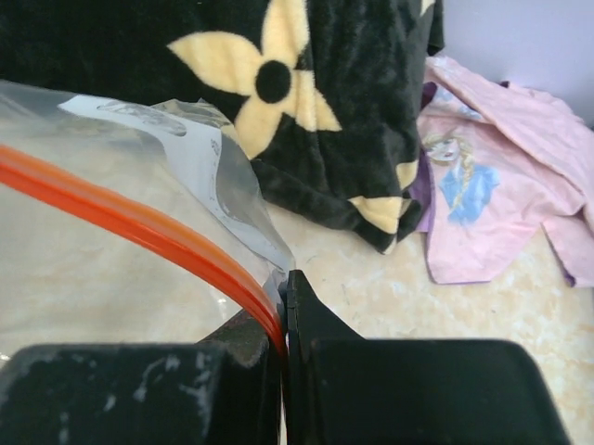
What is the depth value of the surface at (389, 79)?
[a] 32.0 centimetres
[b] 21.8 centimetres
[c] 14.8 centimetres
[a] 32.0 centimetres
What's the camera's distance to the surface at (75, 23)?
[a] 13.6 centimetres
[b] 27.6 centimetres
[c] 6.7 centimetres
[b] 27.6 centimetres
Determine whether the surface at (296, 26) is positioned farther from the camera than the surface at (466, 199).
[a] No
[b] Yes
[a] No
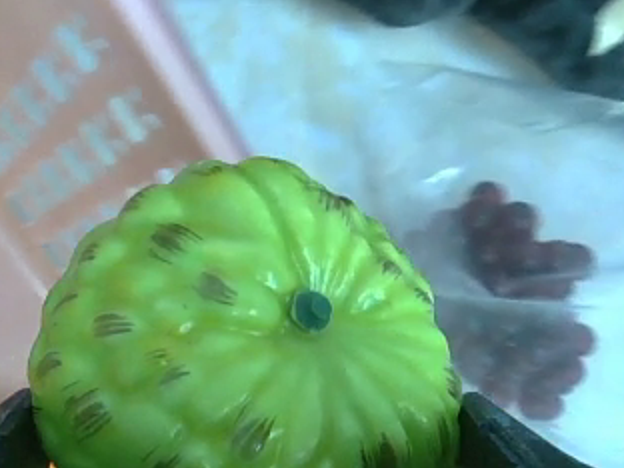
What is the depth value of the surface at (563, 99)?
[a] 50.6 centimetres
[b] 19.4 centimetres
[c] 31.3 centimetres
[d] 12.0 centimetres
[a] 50.6 centimetres
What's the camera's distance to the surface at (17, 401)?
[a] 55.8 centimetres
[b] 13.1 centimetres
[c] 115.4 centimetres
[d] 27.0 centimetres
[b] 13.1 centimetres
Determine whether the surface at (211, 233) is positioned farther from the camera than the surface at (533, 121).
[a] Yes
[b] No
[b] No
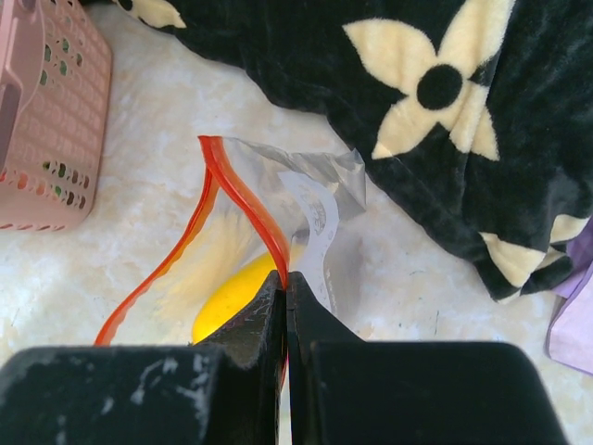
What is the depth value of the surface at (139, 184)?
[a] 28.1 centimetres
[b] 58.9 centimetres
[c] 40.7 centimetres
[c] 40.7 centimetres
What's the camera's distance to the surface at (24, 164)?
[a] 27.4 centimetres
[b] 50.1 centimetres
[a] 27.4 centimetres
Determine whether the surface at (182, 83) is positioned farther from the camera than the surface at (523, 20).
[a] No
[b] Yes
[b] Yes
